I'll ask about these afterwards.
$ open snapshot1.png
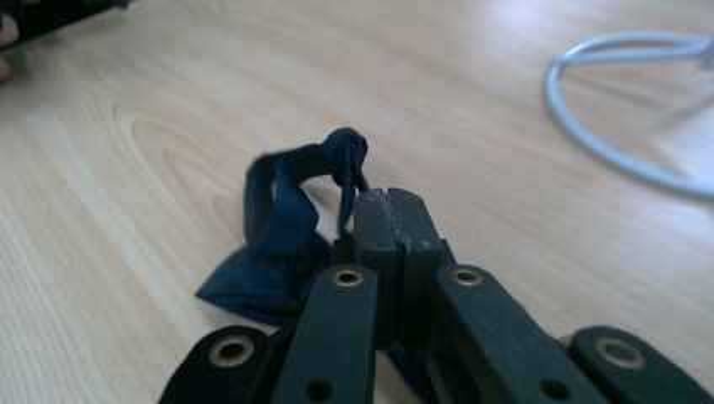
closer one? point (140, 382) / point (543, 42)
point (140, 382)

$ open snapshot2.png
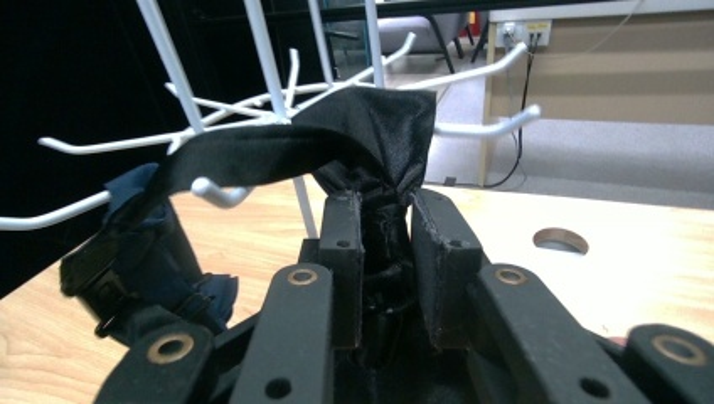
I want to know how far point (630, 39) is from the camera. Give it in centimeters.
111.5

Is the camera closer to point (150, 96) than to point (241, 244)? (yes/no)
no

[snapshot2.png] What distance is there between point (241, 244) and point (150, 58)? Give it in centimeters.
109.4

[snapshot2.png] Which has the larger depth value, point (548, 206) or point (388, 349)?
point (548, 206)

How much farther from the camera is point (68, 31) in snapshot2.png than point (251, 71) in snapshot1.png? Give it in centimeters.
73.7

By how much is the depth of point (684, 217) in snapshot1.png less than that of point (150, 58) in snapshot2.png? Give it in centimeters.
105.5

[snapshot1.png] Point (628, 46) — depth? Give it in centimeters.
23.0

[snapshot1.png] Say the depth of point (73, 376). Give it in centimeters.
12.7

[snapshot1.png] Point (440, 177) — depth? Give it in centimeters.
17.3

